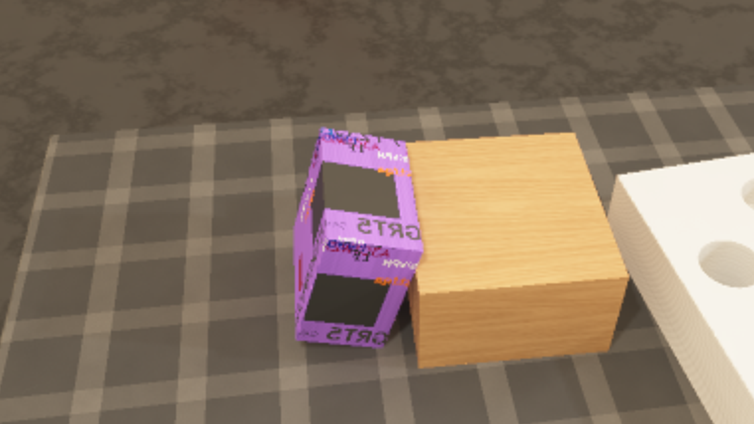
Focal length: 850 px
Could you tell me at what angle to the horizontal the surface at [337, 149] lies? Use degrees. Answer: ~16°
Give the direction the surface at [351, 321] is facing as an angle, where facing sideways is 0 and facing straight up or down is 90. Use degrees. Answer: ~0°
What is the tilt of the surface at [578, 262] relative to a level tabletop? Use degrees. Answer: ~0°
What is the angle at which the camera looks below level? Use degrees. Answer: ~43°
